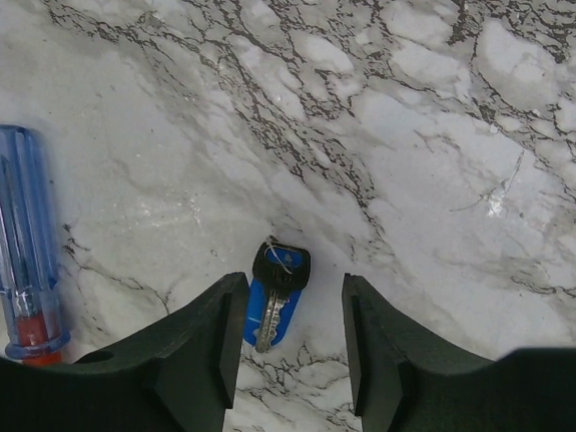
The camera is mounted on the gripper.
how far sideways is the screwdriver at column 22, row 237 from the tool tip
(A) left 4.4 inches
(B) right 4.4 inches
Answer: (A)
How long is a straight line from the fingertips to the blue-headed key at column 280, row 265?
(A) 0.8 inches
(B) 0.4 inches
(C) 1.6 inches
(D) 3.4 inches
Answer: (A)
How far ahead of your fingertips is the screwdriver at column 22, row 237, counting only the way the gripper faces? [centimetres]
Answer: 2.0 centimetres
